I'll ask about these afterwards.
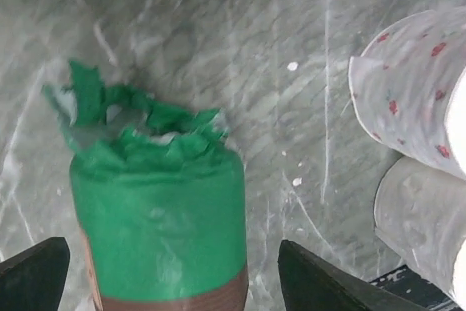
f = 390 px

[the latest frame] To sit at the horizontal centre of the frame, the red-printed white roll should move left.
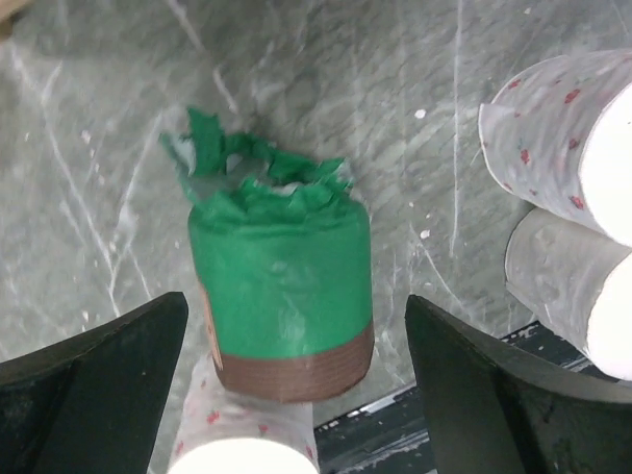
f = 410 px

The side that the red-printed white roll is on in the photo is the right.
